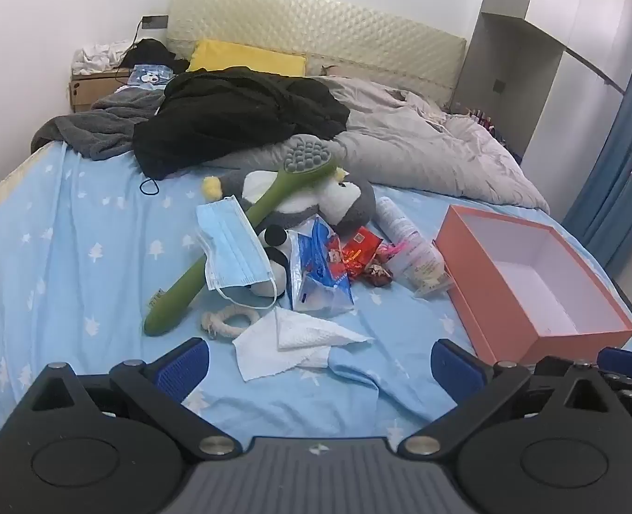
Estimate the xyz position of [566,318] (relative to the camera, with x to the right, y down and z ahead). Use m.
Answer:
(0.537, 0.132, 0.597)

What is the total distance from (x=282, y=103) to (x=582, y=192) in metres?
2.387

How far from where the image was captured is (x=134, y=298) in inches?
17.36

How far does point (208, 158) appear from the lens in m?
0.749

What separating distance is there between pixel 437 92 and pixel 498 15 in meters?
0.687

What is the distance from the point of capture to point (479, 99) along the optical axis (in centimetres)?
200.7

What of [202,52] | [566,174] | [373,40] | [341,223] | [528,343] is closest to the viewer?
[528,343]

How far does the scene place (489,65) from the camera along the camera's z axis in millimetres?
1851

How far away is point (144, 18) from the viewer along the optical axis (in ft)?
5.144

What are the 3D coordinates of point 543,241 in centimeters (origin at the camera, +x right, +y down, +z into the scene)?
(53.6, -3.7, 69.4)

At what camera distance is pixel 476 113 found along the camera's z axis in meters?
2.023

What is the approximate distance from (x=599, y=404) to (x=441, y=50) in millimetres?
2296

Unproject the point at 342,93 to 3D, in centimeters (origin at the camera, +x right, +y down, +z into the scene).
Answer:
(9.6, -59.7, 117.0)

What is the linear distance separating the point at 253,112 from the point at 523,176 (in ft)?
3.534

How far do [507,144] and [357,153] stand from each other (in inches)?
66.67

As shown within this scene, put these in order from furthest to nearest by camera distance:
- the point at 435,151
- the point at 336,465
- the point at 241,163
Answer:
the point at 435,151 → the point at 241,163 → the point at 336,465

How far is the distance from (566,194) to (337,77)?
6.438 ft

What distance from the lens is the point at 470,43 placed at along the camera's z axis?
5.755 ft

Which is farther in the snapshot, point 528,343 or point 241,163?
point 241,163

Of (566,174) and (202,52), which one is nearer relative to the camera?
(202,52)

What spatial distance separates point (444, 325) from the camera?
1.749 ft

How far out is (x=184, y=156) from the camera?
0.712 m

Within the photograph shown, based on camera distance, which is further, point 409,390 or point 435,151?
point 435,151
